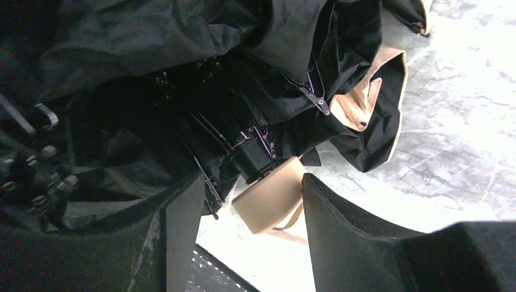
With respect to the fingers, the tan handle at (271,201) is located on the right.
